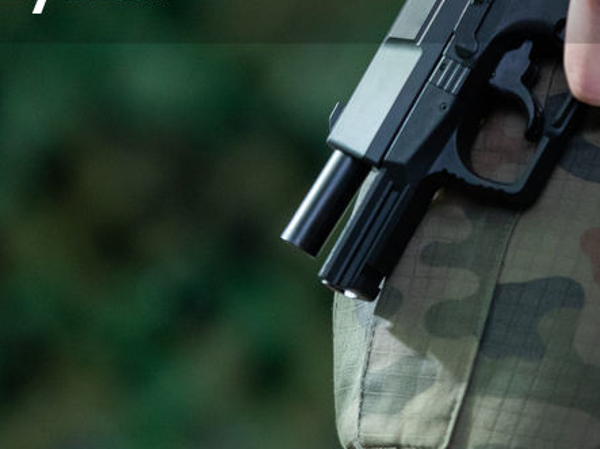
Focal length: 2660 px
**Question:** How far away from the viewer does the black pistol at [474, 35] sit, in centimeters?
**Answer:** It's roughly 79 cm from the lens.

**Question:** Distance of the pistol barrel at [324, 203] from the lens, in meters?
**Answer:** Depth: 0.80 m.

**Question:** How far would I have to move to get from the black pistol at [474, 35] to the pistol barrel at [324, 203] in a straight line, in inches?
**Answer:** I get 3 in.

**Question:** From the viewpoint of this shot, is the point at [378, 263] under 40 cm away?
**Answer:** no

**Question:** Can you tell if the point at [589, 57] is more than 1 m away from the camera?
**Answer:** no

